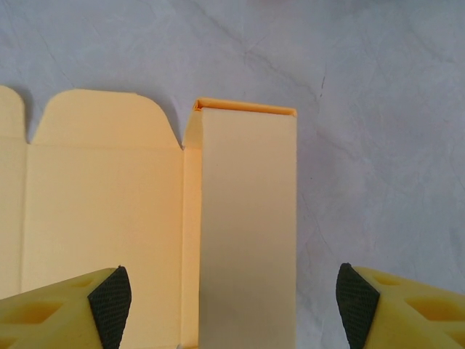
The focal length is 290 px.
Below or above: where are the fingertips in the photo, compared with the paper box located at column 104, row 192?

The fingertips appear below the paper box located at column 104, row 192 in the photo.

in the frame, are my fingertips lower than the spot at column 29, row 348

No.

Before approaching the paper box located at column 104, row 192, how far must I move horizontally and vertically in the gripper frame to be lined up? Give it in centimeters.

Move 8.7 cm to the left and 2.4 cm down.

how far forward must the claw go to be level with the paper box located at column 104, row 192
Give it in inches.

About 4.0 in along the axis.

